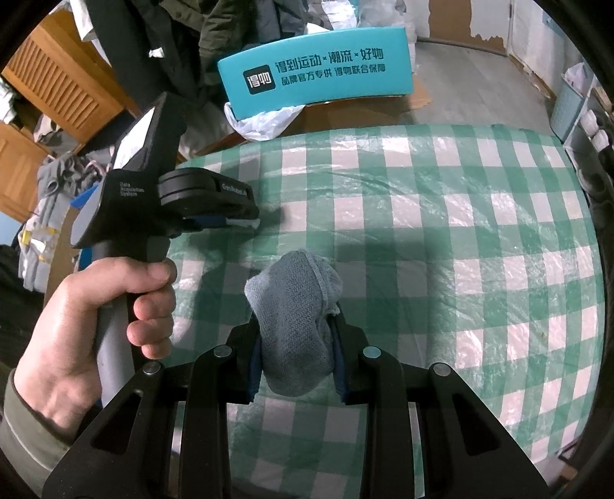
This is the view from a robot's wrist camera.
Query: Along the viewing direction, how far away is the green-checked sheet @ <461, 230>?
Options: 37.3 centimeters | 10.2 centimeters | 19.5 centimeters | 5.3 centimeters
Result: 19.5 centimeters
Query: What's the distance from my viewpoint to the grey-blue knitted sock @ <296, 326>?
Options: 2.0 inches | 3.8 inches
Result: 3.8 inches
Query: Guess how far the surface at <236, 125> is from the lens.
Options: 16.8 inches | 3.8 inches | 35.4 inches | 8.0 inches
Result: 16.8 inches
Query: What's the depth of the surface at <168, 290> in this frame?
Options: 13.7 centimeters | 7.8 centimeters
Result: 13.7 centimeters
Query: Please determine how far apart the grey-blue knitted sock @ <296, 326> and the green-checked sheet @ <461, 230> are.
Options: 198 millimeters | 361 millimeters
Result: 198 millimeters
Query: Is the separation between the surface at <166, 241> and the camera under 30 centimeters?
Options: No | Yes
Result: Yes
